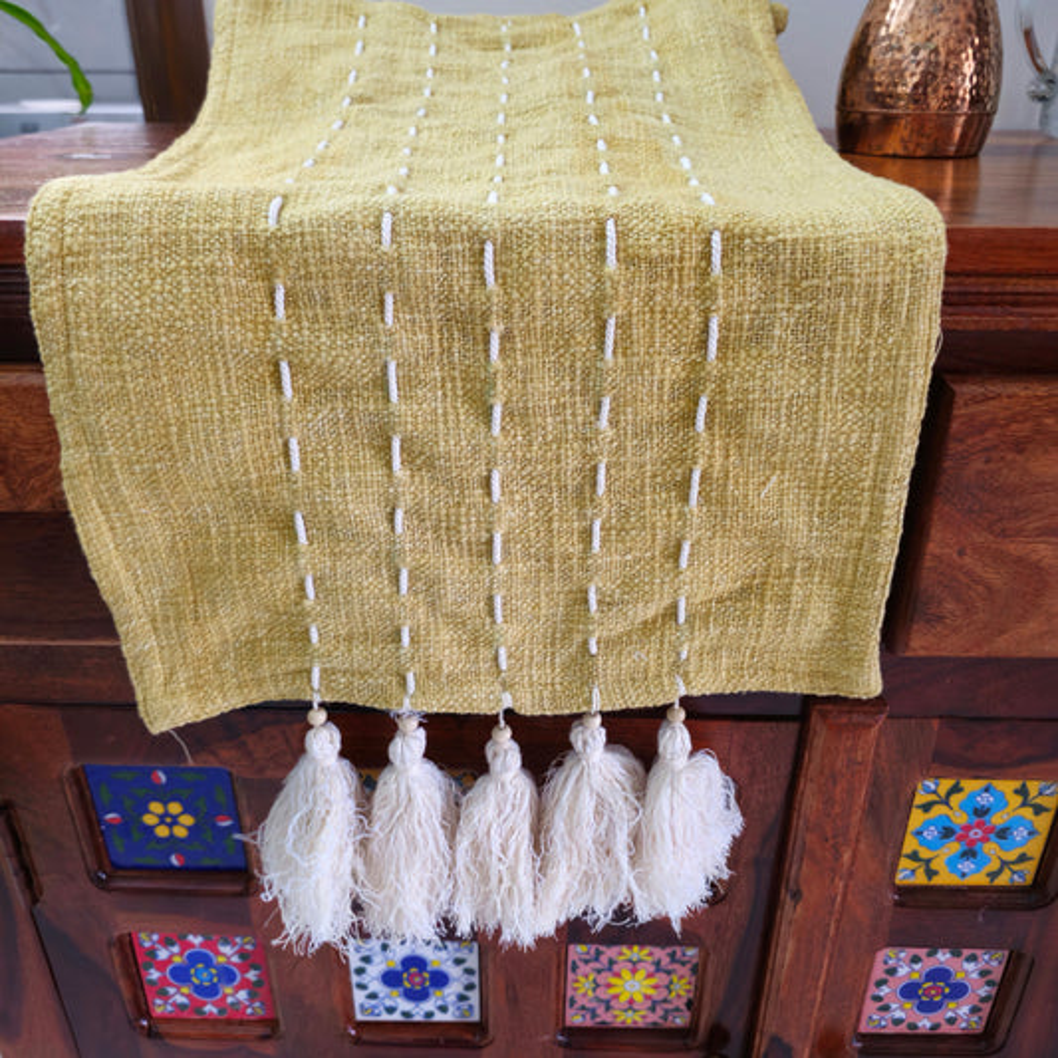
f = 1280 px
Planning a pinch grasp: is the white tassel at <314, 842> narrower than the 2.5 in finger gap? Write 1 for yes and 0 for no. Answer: 1
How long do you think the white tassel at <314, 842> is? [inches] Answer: Taking its longest dimension, the white tassel at <314, 842> measures about 4.6 in.
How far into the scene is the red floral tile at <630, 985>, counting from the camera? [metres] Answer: The distance between the lens and the red floral tile at <630, 985> is 0.723 m.
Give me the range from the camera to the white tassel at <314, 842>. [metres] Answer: The distance from the camera to the white tassel at <314, 842> is 0.612 m.
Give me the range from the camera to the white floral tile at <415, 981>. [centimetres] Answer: The white floral tile at <415, 981> appears at a camera distance of 72.6 cm.
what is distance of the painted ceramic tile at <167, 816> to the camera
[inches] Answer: The range from the camera to the painted ceramic tile at <167, 816> is 26.6 in.
